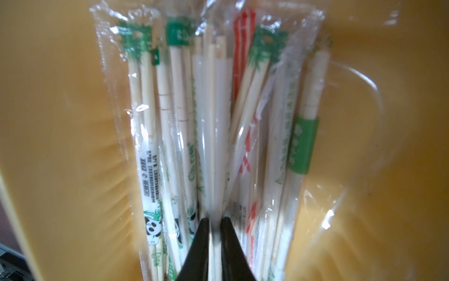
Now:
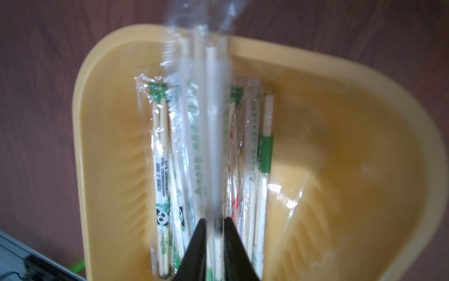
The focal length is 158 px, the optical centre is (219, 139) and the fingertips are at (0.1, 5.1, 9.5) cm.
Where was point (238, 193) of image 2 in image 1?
[257, 200]
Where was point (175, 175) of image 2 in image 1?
[169, 176]
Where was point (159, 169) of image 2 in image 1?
[144, 166]
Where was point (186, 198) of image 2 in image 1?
[183, 206]
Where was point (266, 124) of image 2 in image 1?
[312, 100]
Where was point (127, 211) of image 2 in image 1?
[105, 219]
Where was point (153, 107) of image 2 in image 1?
[129, 69]
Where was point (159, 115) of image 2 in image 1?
[140, 83]
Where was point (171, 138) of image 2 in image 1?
[161, 122]
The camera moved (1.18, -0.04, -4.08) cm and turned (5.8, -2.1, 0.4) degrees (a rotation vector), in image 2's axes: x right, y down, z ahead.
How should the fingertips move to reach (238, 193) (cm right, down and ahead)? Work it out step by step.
In image 1: (257, 200)
Lens distortion: small
Without the rotation = (257, 200) rotated by (-5.8, 2.1, -0.4) degrees = (266, 220)
Shift in x = 266 - 238 = 28 px
Pixels from centre = 266 - 219 = 47 px
Depth = (focal length * move right - pixels from centre * move ahead) / shift = (158 * 1.18 - 47 * (-4.08)) / 28 = (186.44 - (-191.76)) / 28 = 378.2 / 28 = 13.5 cm
Right of the camera ~ 1.6 cm
Down from the camera ~ 4.3 cm
From the fingertips = (right, down, depth) - fingertips = (1.6, 4.3, 13.5) - (0.1, 5.1, 9.5) = (1.5, -0.8, 4.0) cm
Between the fingers? no
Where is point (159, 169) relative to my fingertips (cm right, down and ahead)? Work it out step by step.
In image 1: (144, 166)
Lens distortion: small, but non-square pixels can throw off triangulation
Depth ~ 13.3 cm
Right of the camera = (x - centre x) * depth / focal length = (159 - 219) * 13.3 / 158 = -5.1 cm
Down from the camera = (y - centre y) * depth / focal length = (169 - 139) * 13.3 / 158 = 2.5 cm
From the fingertips = (right, down, depth) - fingertips = (-5.1, 2.5, 13.3) - (0.1, 5.1, 9.5) = (-5.2, -2.6, 3.8) cm
Between the fingers? no
